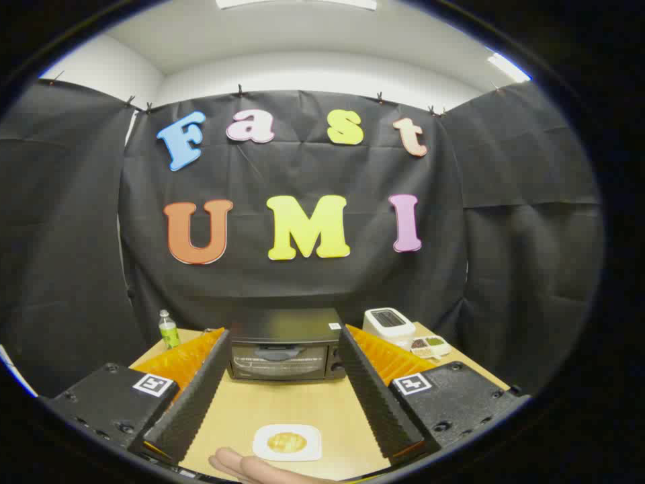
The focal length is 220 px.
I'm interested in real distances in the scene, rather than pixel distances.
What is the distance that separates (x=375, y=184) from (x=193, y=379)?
43.05 inches

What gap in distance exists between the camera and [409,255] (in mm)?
1024

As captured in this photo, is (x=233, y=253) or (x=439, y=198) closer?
(x=233, y=253)

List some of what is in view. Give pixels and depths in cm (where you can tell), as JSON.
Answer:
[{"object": "bottle", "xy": [168, 330], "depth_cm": 53.4}, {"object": "plate", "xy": [287, 442]}, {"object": "shut oven", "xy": [285, 349], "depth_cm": 46.7}]

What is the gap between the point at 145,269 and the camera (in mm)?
761

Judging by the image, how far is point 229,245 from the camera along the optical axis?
2.839ft

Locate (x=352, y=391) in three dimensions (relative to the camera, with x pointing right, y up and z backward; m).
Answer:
(0.109, -0.479, -0.483)

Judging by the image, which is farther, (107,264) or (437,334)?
(437,334)

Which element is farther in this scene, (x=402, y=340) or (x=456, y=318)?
(x=456, y=318)

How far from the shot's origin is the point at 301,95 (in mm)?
984

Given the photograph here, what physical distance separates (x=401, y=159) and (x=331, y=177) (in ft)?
1.388

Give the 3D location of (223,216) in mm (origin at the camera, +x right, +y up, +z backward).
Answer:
(-423, 133, -876)

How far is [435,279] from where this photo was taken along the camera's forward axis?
105.2cm

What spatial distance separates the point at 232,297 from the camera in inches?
32.95

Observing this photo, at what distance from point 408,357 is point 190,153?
3.858 feet

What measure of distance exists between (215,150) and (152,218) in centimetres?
47.9

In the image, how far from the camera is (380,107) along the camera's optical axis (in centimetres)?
107.8

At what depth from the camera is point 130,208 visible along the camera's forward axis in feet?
2.445
